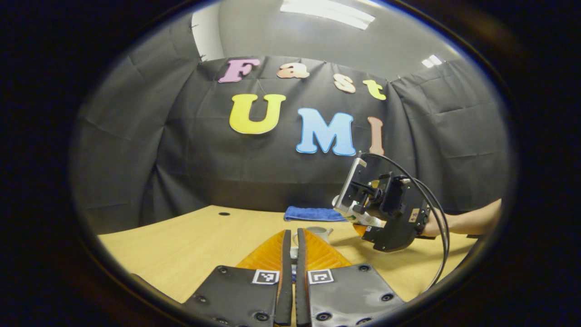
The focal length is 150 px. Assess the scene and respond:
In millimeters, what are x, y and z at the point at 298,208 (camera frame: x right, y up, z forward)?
(43, -258, 777)

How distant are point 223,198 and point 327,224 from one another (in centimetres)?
60.0

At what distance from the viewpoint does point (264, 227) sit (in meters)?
0.527

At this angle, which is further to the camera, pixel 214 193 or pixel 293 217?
pixel 214 193

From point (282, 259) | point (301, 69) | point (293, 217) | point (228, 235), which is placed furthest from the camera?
point (301, 69)

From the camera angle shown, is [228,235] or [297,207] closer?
[228,235]

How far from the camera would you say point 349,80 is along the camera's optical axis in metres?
0.925

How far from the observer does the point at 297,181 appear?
0.784m

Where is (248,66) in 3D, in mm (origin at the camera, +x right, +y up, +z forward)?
(-337, 922, 846)

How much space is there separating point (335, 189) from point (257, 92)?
33.47 inches

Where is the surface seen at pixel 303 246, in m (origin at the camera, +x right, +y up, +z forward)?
(0.010, -0.069, 0.097)

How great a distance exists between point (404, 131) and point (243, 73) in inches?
53.50

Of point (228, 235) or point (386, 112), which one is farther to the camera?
point (386, 112)

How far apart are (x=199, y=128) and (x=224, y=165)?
1.044 ft

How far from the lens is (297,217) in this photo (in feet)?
2.143

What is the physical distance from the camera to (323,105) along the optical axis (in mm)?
853

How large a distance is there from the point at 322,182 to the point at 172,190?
36.25 inches

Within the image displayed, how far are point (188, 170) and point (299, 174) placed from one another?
66.5 centimetres

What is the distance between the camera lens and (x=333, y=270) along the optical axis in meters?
0.058

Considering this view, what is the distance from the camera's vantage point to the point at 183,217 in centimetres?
46.8

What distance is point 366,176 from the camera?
2.716 feet

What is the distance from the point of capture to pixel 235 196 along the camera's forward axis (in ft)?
2.556

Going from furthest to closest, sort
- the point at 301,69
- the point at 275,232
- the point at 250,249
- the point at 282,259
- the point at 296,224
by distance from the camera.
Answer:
the point at 301,69 > the point at 296,224 > the point at 275,232 > the point at 250,249 > the point at 282,259
